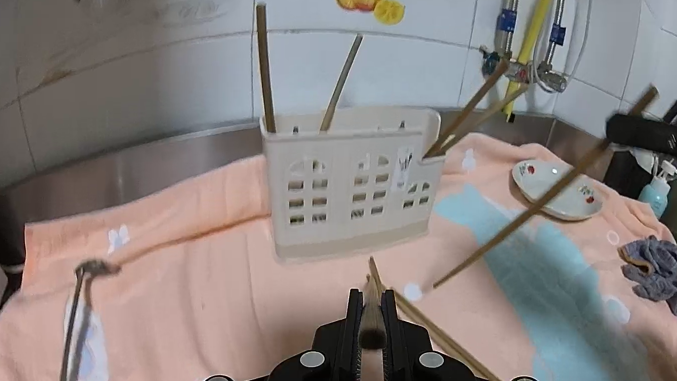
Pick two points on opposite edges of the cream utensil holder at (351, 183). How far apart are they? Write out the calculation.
Physical span ≈ 15.5 cm
Edge pixels: (348, 108), (364, 249)
Span in the image = √((364 - 348)² + (249 - 108)²) = 142 px
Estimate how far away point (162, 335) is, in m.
0.217
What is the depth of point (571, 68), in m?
0.529
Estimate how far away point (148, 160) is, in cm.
28.4
